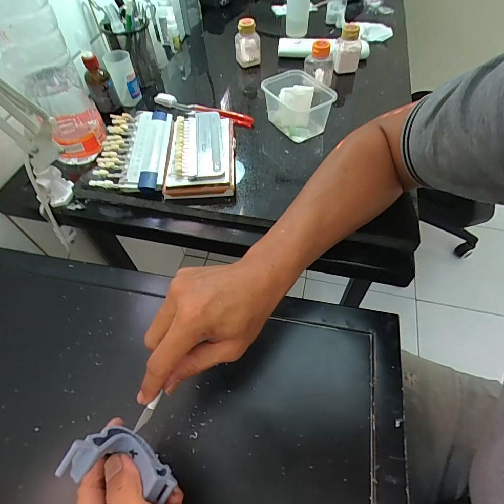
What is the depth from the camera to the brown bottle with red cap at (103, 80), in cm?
55.7
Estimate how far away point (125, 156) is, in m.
0.46
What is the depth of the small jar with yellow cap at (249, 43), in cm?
61.8
